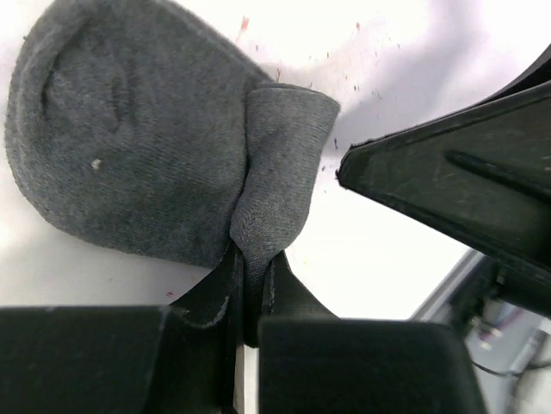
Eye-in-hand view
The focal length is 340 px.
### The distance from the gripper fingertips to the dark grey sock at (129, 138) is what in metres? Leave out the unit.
0.070

